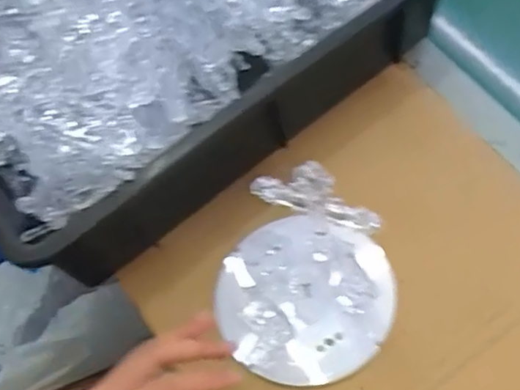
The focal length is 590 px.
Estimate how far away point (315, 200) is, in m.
0.358
